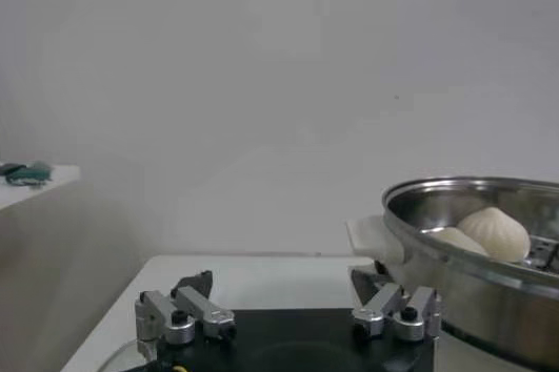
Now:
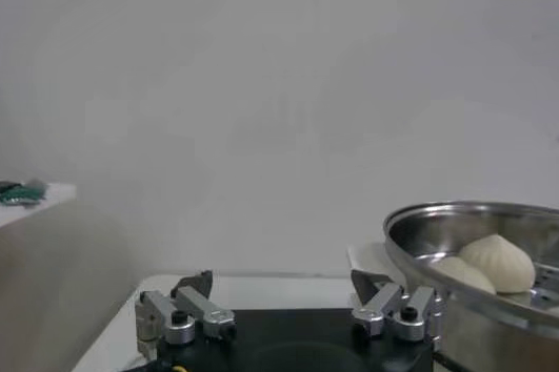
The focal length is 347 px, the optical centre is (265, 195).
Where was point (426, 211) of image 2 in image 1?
[425, 186]
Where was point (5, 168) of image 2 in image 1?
[8, 151]
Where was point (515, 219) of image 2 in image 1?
[511, 193]
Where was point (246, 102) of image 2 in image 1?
[247, 82]
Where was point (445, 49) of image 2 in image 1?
[445, 26]
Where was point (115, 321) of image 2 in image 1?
[122, 298]
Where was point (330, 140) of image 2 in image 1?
[330, 119]
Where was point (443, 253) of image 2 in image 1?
[441, 228]
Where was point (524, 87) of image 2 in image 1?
[524, 64]
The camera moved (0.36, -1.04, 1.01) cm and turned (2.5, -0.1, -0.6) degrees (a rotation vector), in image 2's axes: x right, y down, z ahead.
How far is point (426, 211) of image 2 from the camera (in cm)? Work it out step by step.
Match in image 1: (425, 186)
Lens distortion: small
Without the rotation = (425, 186) rotated by (-2.5, 0.1, 0.6) degrees = (426, 203)
Disparity in y = 203 − 211 = -8 px, too small to triangulate
Depth ≈ 44.2 cm
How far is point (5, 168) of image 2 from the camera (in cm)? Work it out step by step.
Match in image 1: (8, 151)
Lens distortion: small
Without the rotation = (8, 151) rotated by (-2.5, 0.1, 0.6) degrees = (11, 164)
Disparity in x = 11 − 5 = 6 px, too small to triangulate
Depth ≈ 69.5 cm
